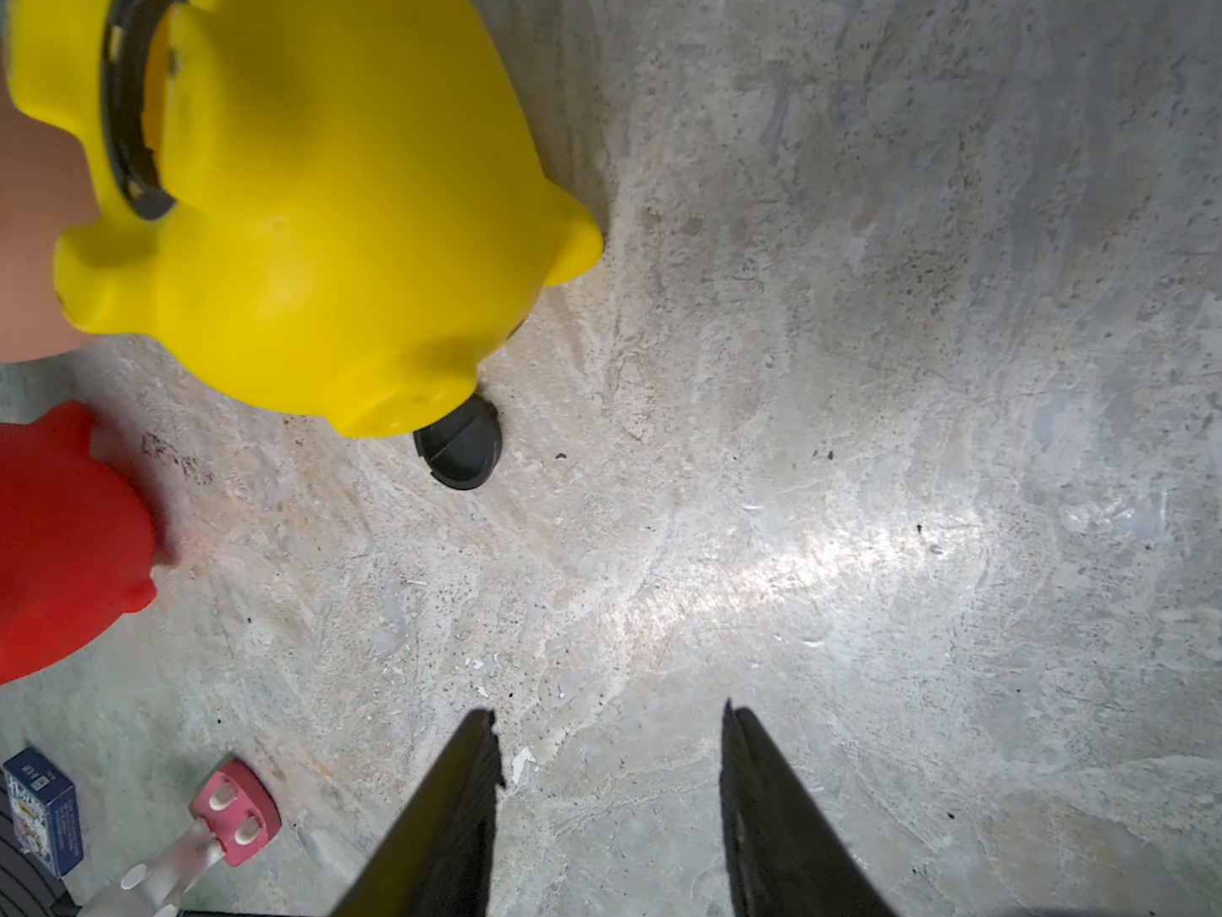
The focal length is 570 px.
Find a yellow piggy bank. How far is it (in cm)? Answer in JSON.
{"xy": [336, 233], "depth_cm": 10.7}
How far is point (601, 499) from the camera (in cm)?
20.5
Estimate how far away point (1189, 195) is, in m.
0.13
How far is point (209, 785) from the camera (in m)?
0.33
